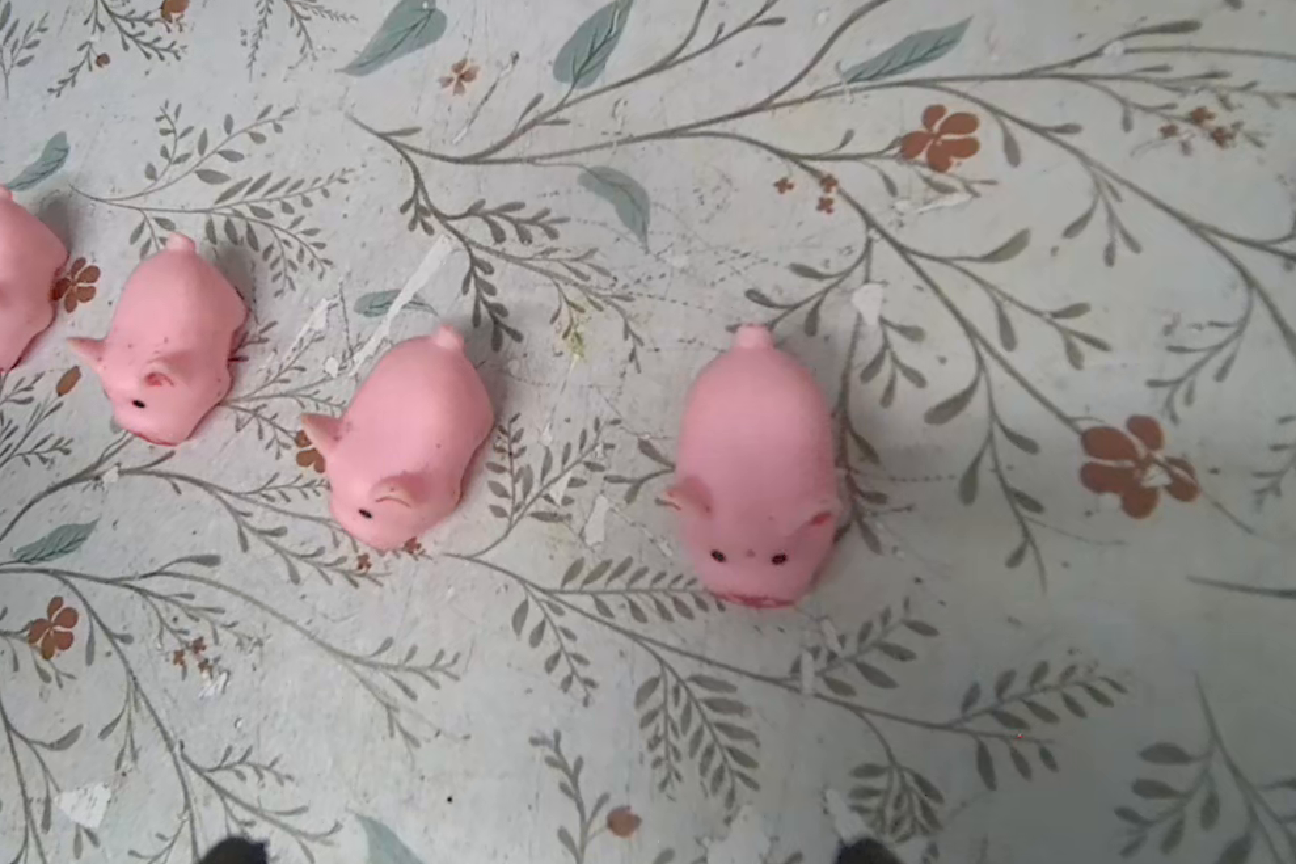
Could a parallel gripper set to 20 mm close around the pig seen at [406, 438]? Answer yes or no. No
